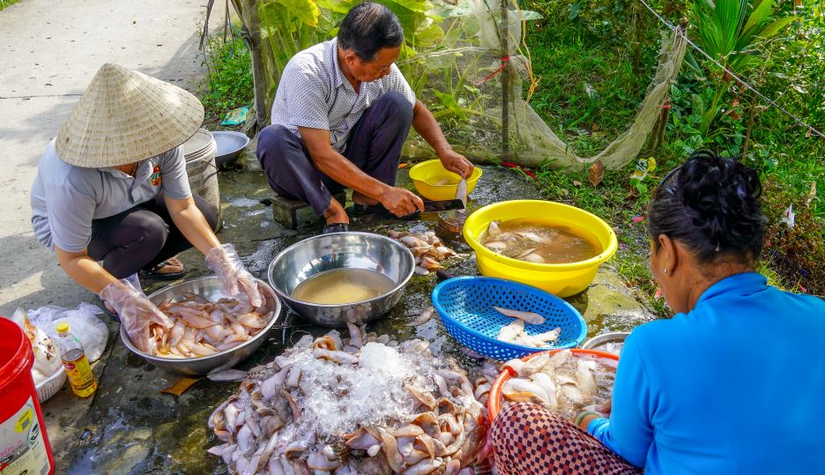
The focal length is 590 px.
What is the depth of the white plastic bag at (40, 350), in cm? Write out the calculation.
Edges: (20, 308), (46, 378)
Actual size ≈ 32.3 cm
Size in the image = √((46 - 20)² + (378 - 308)²) = 75 px
Depth = focal length · actual size / size in the image = 590 · 32.3 / 75 = 254.1 cm
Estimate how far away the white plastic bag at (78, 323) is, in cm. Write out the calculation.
Edges: (28, 310), (102, 354)
Actual size ≈ 41.9 cm
Size in the image = √((102 - 28)² + (354 - 310)²) = 86 px
Depth = focal length · actual size / size in the image = 590 · 41.9 / 86 = 287.5 cm
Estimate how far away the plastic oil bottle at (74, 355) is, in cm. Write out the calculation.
Edges: (60, 322), (88, 397)
Actual size ≈ 34.6 cm
Size in the image = √((88 - 60)² + (397 - 322)²) = 80 px
Depth = focal length · actual size / size in the image = 590 · 34.6 / 80 = 255.2 cm
